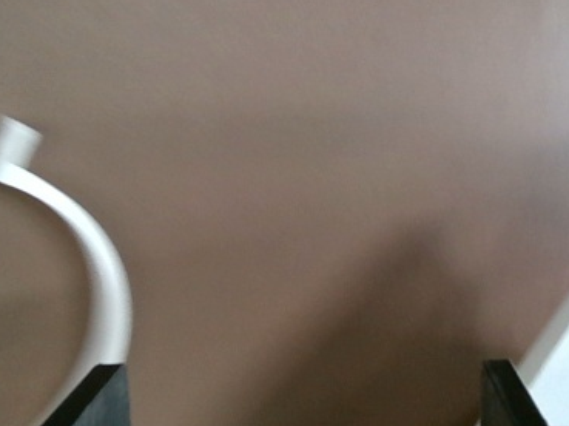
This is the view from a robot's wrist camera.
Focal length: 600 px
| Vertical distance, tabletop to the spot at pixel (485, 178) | 0.000 m |
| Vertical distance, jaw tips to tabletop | 0.169 m |
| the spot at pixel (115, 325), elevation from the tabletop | 0.015 m |
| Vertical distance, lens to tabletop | 0.295 m |
